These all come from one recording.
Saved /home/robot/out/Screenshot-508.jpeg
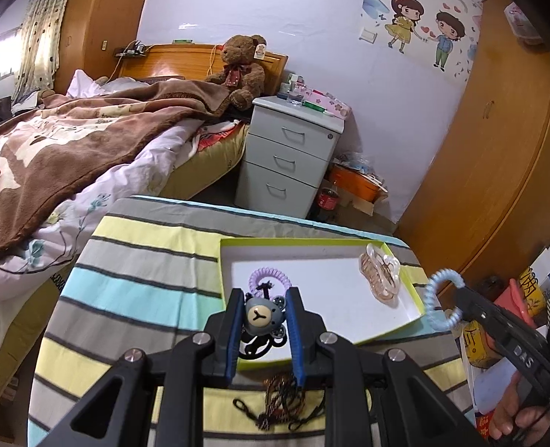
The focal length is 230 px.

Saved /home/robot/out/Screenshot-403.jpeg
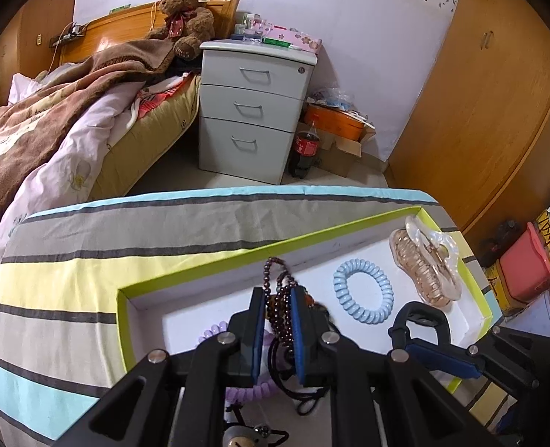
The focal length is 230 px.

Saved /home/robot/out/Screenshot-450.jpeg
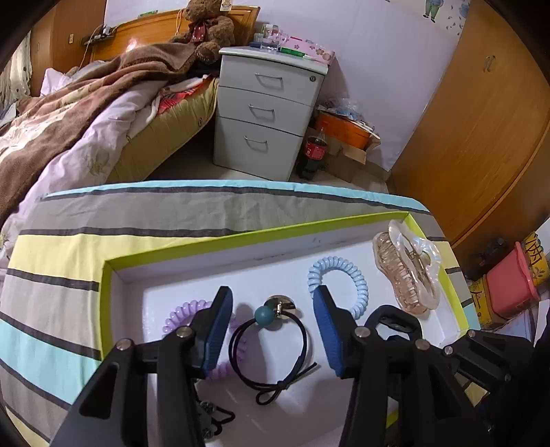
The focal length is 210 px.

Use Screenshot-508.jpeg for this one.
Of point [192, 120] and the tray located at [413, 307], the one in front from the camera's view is the tray located at [413, 307].
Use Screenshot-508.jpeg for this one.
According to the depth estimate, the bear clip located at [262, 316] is 103 millimeters from the camera.
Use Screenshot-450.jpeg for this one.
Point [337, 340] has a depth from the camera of 74 millimeters.
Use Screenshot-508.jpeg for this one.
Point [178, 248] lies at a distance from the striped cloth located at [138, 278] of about 68 millimeters.
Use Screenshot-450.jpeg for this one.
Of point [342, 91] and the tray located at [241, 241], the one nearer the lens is the tray located at [241, 241].
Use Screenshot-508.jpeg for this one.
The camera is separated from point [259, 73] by 944 millimeters.
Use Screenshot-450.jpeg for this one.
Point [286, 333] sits 132 millimeters from the camera.
